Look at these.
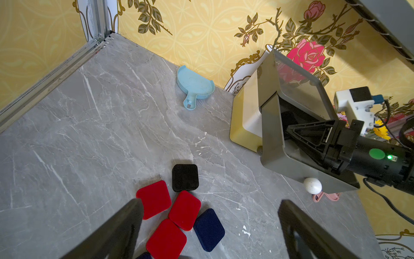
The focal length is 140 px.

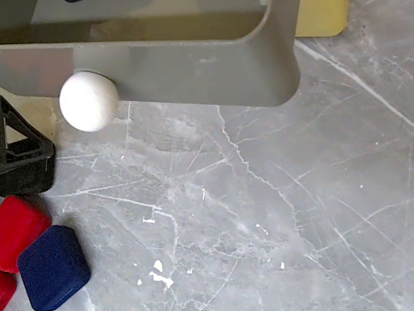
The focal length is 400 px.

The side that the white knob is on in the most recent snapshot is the left.
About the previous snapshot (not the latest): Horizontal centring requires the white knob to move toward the left.
